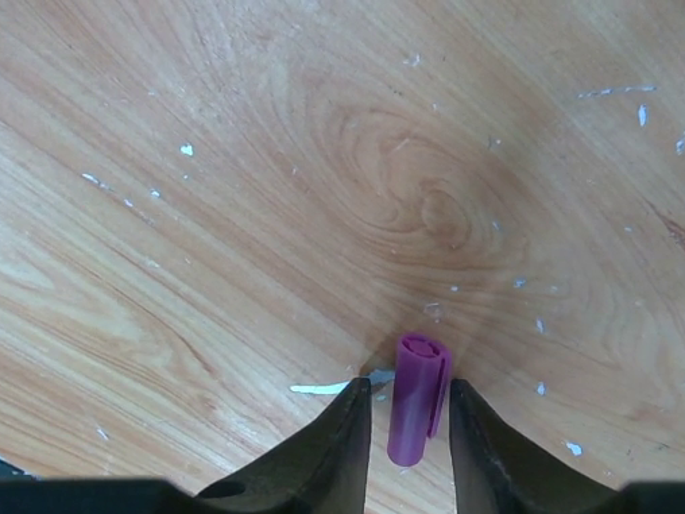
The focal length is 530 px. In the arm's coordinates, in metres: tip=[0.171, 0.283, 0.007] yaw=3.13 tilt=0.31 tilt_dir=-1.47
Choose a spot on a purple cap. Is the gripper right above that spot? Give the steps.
Purple cap: at (424, 360)
Where the gripper would land: (392, 389)
Offset right in the picture ≈ 0.009 m
Offset up in the picture ≈ 0.014 m
Picture right, in the arm's axes = (cos(yaw), sin(yaw)) = (cos(3.13), sin(3.13)) = (-1.000, 0.012)
Picture up, in the arm's axes = (-sin(yaw), cos(yaw)) = (-0.012, -1.000)
Move = offset right × picture right + offset up × picture up = 0.009 × (-1.000, 0.012) + 0.014 × (-0.012, -1.000) = (-0.009, -0.014) m
New position = tip + move = (0.171, 0.283) + (-0.009, -0.014) = (0.162, 0.269) m
Distance to move = √((-0.009)² + (-0.014)²) = 0.017 m
Lined up (within 0.02 m)? 0.017 < 0.02, so yes
